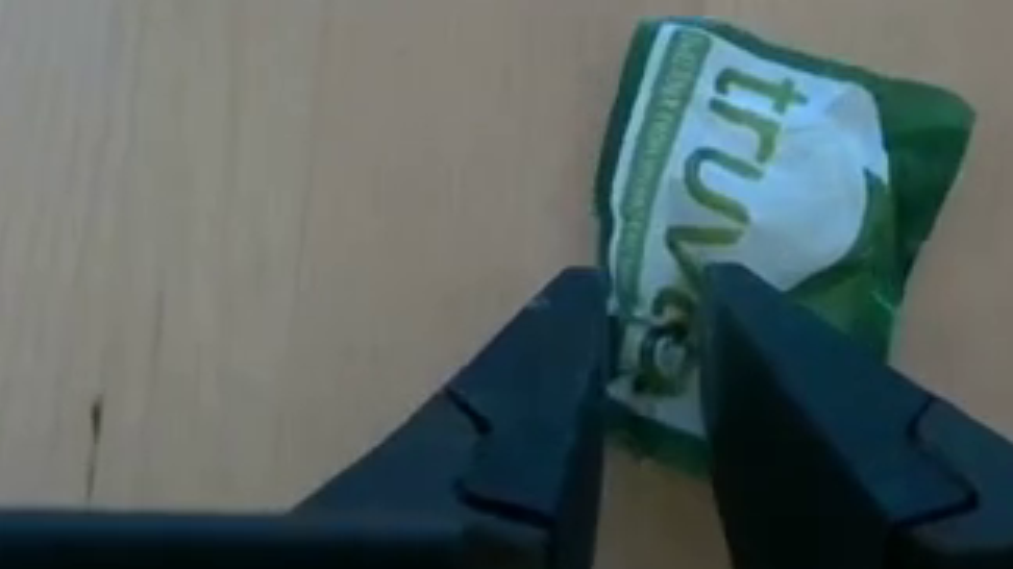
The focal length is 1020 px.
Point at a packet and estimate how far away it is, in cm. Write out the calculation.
Position in the image: (773, 204)
Edge pixels: (598, 216), (901, 305)
Size in the image = √((901 − 598)² + (305 − 216)²) = 316 px
Physical size ≈ 3.3 cm
Depth = focal length × physical size ÷ size in the image = 1020 × 3.3 ÷ 316 = 10.7 cm
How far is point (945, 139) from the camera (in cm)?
11.3
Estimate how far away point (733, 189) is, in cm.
11.0
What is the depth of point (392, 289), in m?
0.109
